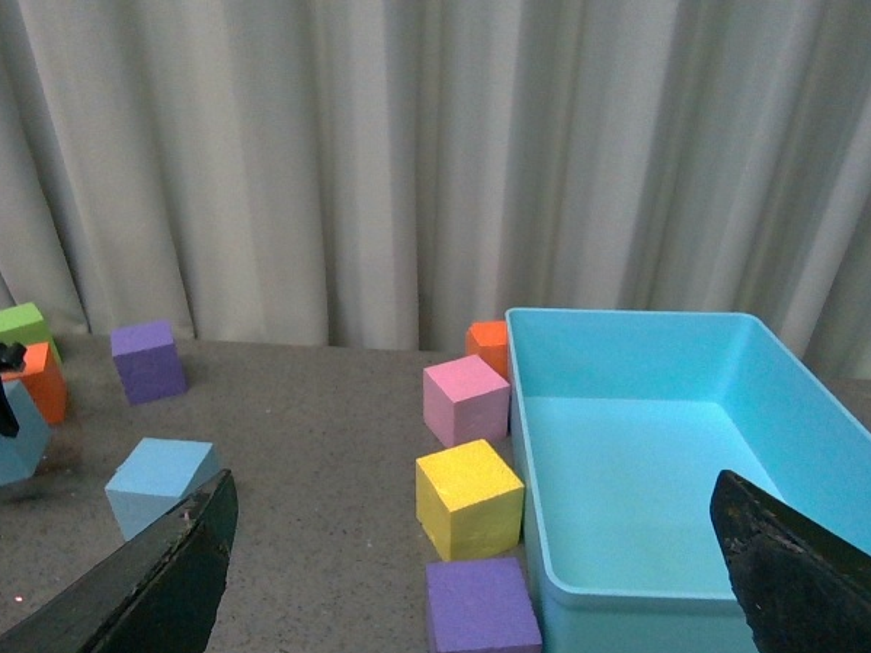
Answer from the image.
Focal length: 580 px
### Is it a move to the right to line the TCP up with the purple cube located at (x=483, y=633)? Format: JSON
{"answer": true}

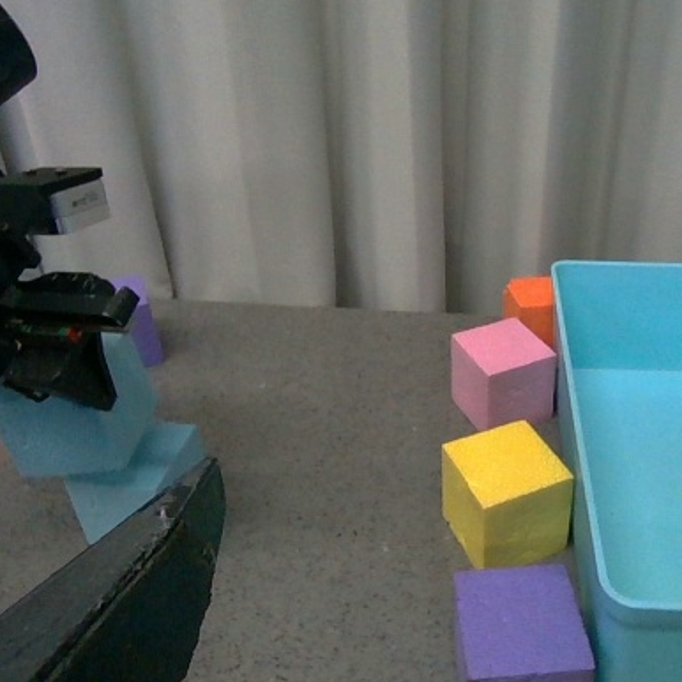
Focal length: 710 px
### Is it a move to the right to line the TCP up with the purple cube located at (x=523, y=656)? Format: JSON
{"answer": true}

